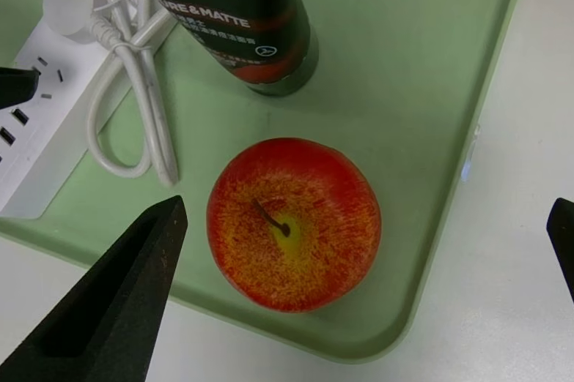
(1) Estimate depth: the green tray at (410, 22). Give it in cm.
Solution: Approx. 25.1 cm
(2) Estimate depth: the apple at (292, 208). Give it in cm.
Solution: Approx. 19.6 cm
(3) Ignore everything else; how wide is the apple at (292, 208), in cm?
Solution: Approx. 7.3 cm
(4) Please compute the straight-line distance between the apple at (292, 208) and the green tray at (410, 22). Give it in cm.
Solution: Approx. 13.0 cm
